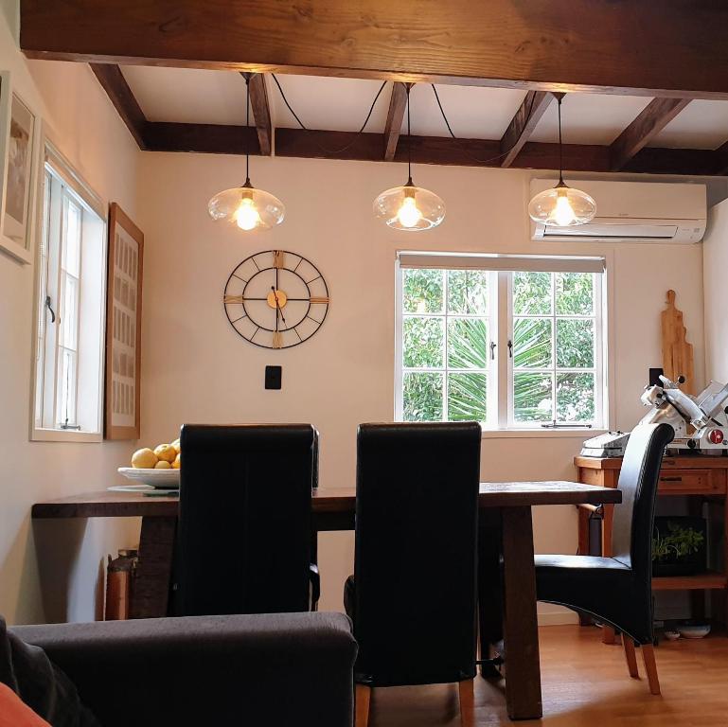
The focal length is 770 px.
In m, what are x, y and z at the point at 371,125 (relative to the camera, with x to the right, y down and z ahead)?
(0.04, -1.25, 4.07)

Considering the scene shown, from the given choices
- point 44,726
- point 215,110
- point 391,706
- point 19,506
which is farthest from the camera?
point 215,110

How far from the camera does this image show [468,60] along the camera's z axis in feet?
8.63

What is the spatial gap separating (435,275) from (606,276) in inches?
38.1

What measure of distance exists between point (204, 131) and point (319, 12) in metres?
1.67

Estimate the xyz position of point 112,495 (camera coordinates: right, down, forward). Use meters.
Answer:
(-0.89, 0.47, 2.74)

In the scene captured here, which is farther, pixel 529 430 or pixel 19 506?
pixel 529 430

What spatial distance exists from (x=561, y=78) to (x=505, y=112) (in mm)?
1203

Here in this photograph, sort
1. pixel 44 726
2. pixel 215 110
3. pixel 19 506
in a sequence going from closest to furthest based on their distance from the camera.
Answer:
pixel 44 726 → pixel 19 506 → pixel 215 110

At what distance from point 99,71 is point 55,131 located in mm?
607

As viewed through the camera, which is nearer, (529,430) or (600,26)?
(600,26)

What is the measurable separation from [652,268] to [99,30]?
3187mm

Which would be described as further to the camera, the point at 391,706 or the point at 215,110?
the point at 215,110

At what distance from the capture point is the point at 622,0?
8.93ft

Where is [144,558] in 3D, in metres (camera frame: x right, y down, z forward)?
(-0.70, 0.62, 2.46)

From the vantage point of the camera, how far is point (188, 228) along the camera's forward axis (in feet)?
13.5

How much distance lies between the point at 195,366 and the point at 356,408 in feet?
2.87

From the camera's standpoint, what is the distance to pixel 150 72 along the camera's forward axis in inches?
136

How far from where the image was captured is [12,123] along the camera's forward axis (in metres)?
2.26

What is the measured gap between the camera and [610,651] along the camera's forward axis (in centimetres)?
354

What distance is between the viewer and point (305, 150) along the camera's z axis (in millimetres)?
4164

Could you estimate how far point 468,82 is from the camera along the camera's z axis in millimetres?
2678

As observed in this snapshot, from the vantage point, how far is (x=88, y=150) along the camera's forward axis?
123 inches
